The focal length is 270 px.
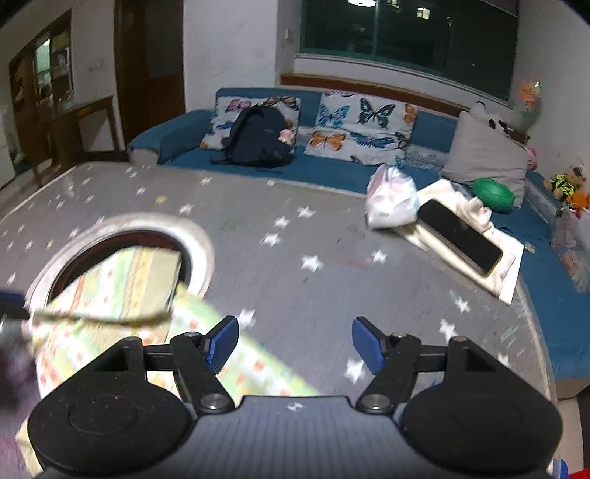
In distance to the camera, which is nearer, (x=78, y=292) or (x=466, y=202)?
(x=78, y=292)

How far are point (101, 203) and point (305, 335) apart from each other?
50.3 cm

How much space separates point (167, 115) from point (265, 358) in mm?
2673

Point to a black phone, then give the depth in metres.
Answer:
(461, 236), 0.381 metres

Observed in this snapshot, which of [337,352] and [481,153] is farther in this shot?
[481,153]

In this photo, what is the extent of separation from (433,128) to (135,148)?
1827mm

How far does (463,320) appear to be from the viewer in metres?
0.29

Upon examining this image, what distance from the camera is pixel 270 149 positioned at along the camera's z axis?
1314mm

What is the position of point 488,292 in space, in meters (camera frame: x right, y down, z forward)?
(0.284, 0.056, 0.326)

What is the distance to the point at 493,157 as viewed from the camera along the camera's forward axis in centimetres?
129.8

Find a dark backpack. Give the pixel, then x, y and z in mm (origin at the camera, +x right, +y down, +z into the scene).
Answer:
[258,136], at (-190, -618, 1340)

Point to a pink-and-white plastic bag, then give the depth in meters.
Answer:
(391,199), 0.392 meters

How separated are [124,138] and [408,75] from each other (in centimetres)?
277.0

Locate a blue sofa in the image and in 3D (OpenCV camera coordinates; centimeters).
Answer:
(332, 166), at (20.9, -48.9, 146.0)

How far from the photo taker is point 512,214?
46.52 inches

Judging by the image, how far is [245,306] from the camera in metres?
0.30

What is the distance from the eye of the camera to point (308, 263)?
359 mm

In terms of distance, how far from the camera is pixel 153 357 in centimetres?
8.1

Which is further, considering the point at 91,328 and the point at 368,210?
the point at 368,210

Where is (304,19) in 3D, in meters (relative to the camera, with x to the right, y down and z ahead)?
(0.092, -2.172, 1.831)

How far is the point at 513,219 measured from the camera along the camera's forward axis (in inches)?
44.65
